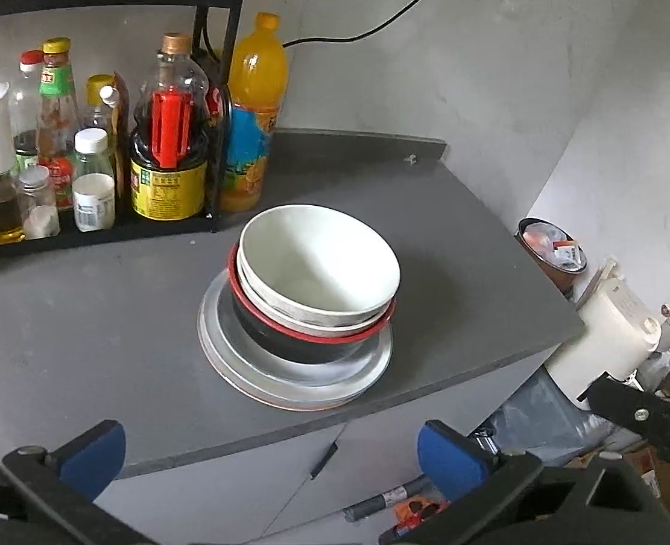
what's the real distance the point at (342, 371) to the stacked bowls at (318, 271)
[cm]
11.5

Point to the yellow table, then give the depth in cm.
not found

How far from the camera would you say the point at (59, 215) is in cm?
52.8

